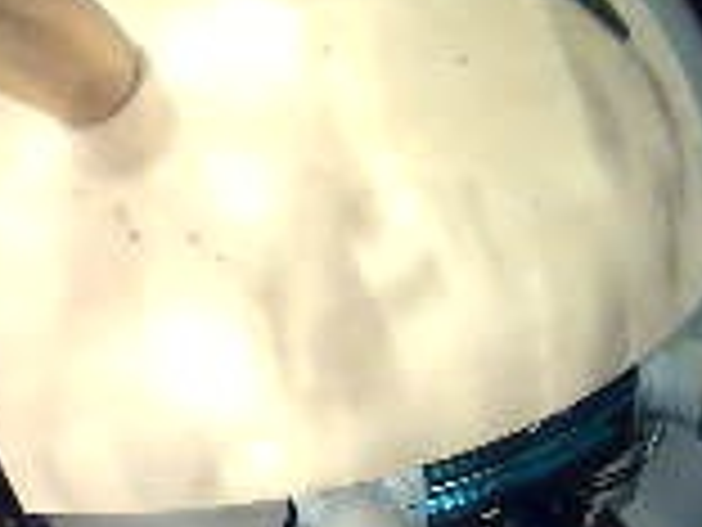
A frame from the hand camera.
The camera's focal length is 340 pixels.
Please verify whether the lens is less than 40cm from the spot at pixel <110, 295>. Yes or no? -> yes
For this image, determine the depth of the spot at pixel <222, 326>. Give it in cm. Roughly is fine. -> around 26cm
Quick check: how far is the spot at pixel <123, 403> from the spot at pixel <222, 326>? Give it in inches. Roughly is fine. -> around 5in
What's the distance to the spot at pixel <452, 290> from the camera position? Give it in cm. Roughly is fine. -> around 29cm
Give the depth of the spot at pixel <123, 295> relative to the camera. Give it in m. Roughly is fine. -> around 0.25m
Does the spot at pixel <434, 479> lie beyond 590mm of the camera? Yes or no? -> no
